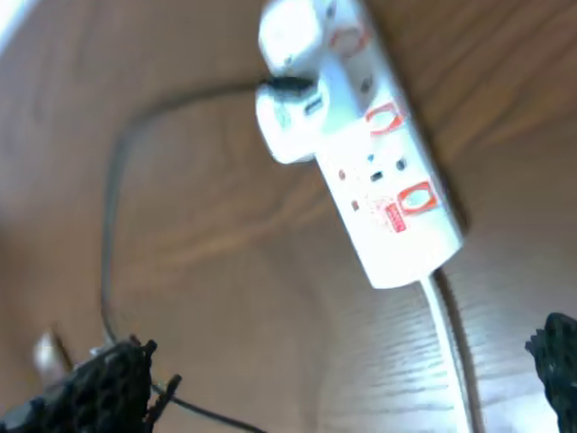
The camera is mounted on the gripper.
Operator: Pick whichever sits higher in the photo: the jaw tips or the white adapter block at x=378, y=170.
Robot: The white adapter block at x=378, y=170.
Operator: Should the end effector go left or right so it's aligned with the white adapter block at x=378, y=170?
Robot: Right.
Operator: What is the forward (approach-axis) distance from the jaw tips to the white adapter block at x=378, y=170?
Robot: 177 millimeters.
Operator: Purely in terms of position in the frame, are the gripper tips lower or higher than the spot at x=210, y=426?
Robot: Higher.
